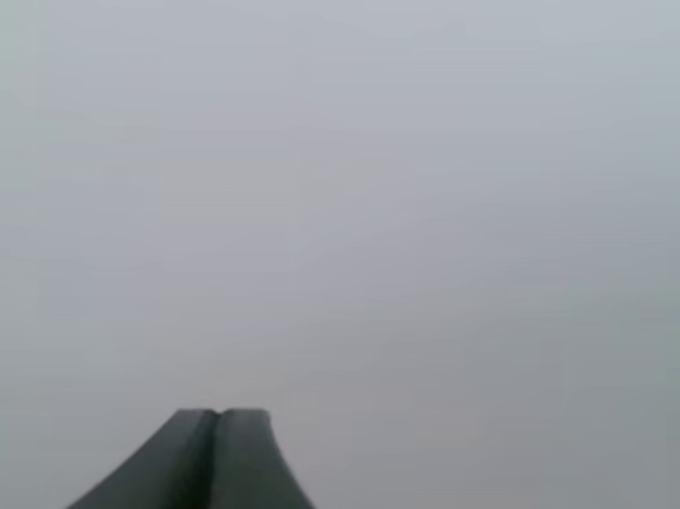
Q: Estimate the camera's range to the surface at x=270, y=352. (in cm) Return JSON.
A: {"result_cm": 39.7}
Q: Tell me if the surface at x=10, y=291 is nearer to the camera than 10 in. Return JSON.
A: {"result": false}
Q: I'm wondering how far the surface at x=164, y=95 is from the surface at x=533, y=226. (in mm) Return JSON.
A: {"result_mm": 201}
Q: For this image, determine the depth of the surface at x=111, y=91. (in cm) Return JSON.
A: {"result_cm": 38.9}
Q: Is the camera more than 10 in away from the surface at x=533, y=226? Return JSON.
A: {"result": true}
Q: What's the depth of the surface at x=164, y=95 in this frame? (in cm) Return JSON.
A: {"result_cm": 39.0}
